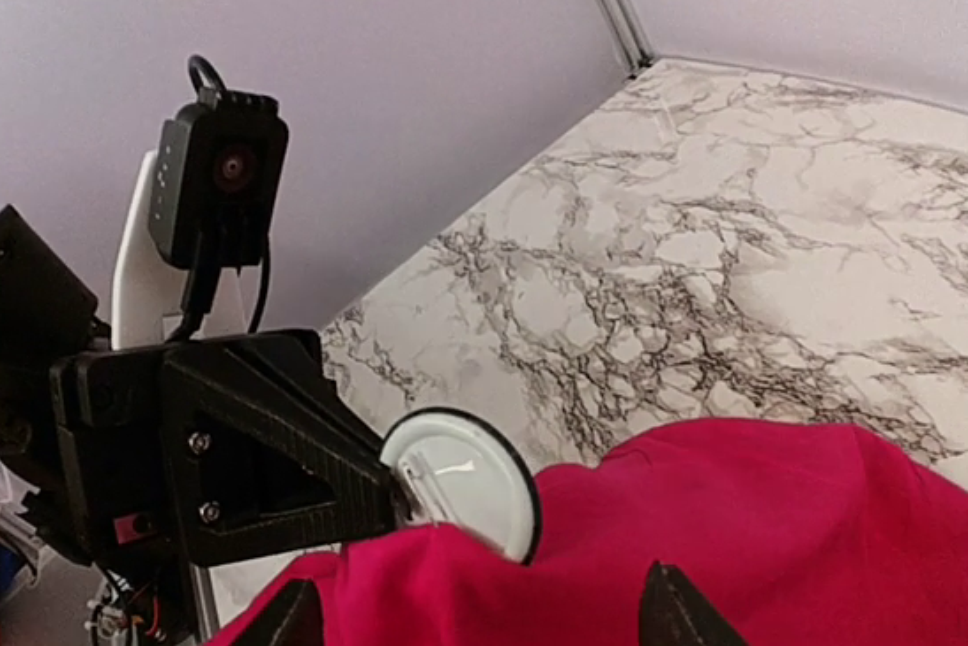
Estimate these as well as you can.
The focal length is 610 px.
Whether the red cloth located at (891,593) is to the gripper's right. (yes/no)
Yes.
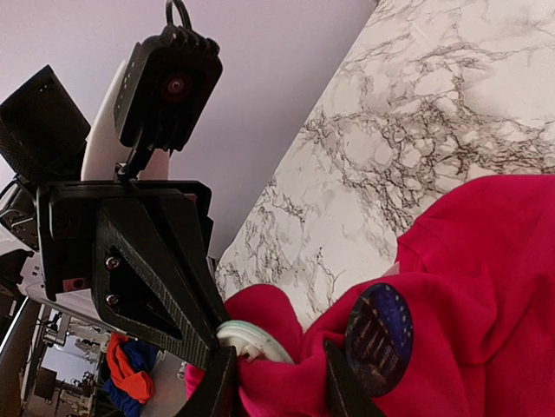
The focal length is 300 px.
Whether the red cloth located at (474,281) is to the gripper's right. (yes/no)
Yes.
